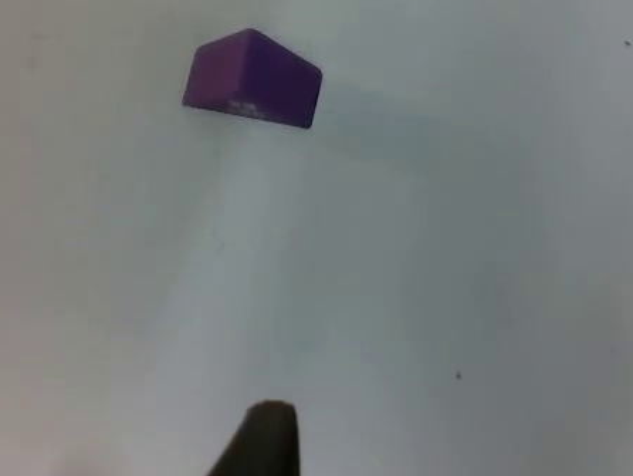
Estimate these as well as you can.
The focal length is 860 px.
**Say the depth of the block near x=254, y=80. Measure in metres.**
0.360

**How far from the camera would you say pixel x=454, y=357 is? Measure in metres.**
0.352

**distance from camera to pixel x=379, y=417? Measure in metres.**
0.346

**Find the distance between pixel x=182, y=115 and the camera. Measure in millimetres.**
386

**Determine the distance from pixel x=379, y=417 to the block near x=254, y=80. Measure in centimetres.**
14.7

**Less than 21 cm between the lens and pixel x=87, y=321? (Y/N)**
N.

